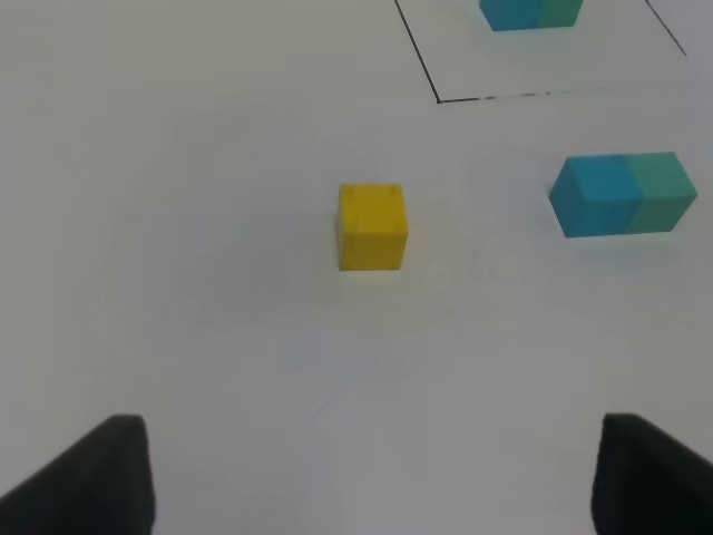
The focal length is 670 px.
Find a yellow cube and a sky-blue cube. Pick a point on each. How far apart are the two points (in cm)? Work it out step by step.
Yellow cube: pixel (372, 225), depth ≈ 41.2 cm
Sky-blue cube: pixel (595, 195), depth ≈ 44.8 cm
Difference in the image plane ≈ 14.9 cm
Depth difference = 44.8 - 41.2 = 3.6 cm
Total distance = sqrt(difference in the image plane^2 + depth difference^2) = sqrt(14.9^2 + 3.6^2) = 15.3 cm
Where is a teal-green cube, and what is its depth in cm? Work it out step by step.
Pixel: (670, 192)
Opposite edges: (660, 153), (661, 231)
Apparent span = sqrt((661 - 660)^2 + (231 - 153)^2) = 78 px
Actual span ≈ 5.4 cm
Depth = focal length * actual span / apparent span = 670 * 5.4 / 78 = 46.4 cm
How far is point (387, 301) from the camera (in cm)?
43.0
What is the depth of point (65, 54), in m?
0.55
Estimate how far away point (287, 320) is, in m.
0.42
